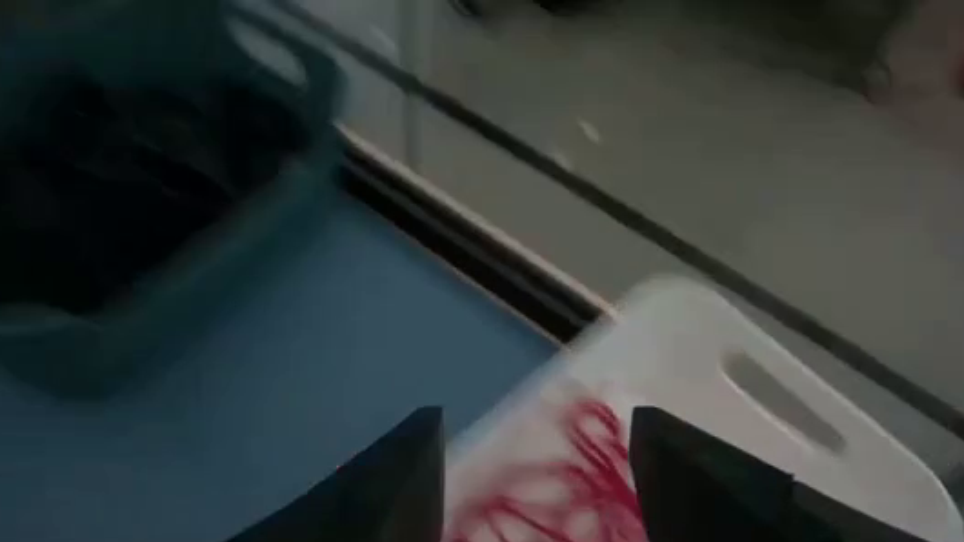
**To slide the white rectangular plastic basket at column 812, row 410 toward the centre of the photo, which side of it should I push, right or left?**
right

**Gust hitting the white rectangular plastic basket at column 812, row 410 on its outward-facing side: would it move right or left in the photo?**
left

